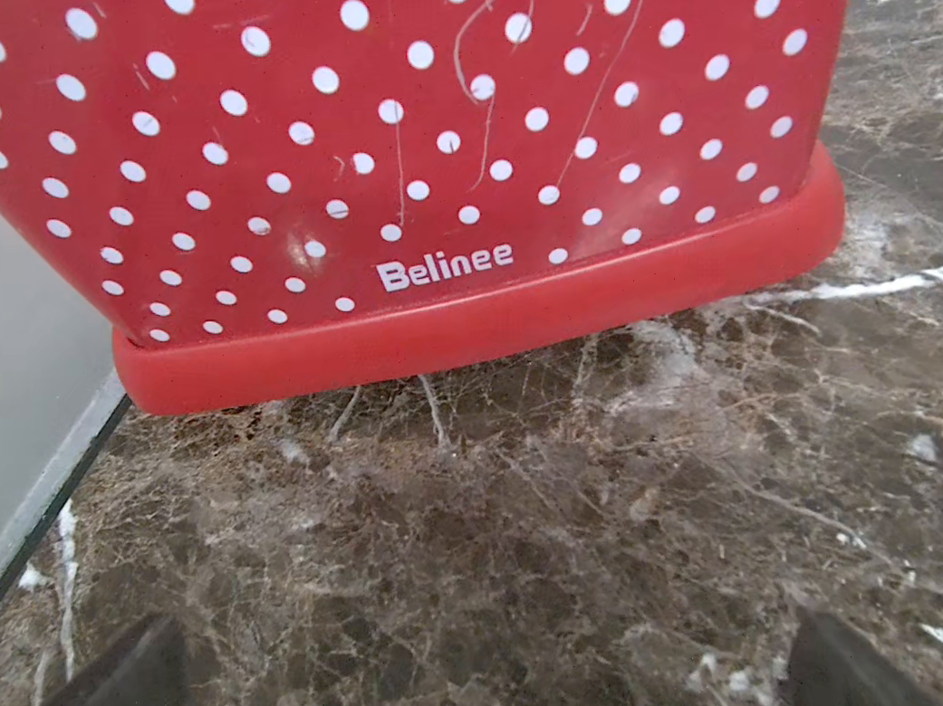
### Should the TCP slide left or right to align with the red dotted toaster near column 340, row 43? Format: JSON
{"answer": "left"}

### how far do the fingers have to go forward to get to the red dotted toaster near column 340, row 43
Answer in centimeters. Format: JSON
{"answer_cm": 8.9}

